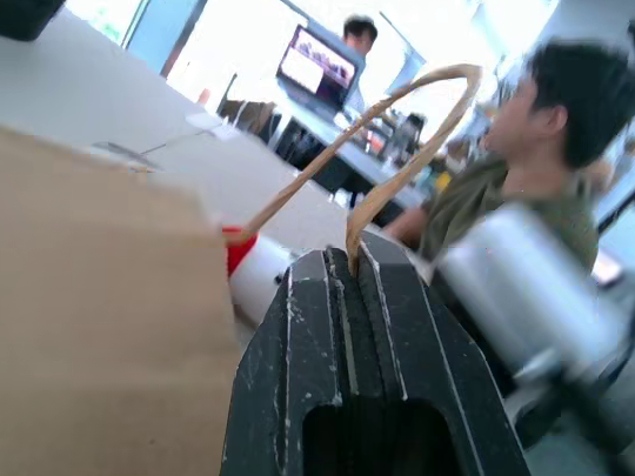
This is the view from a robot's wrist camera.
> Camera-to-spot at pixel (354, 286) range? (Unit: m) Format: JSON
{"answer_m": 0.080}
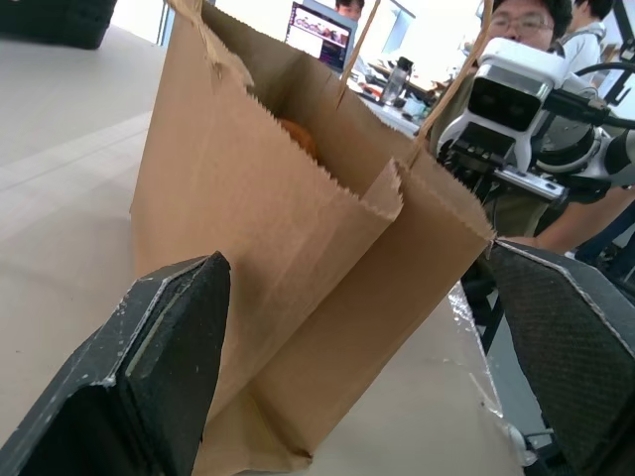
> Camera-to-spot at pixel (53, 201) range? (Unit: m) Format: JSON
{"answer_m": 0.268}
